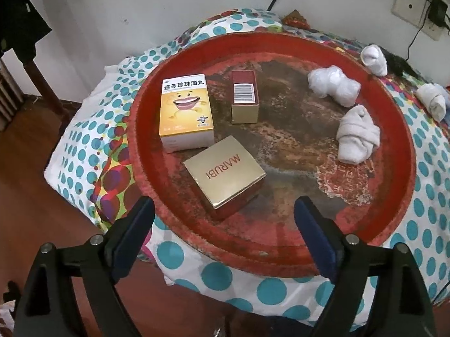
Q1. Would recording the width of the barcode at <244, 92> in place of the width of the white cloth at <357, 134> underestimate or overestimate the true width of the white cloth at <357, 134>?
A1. underestimate

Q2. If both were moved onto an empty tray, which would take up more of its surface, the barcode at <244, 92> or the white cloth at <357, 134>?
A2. the white cloth

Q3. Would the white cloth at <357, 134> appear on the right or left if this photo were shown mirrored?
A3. left

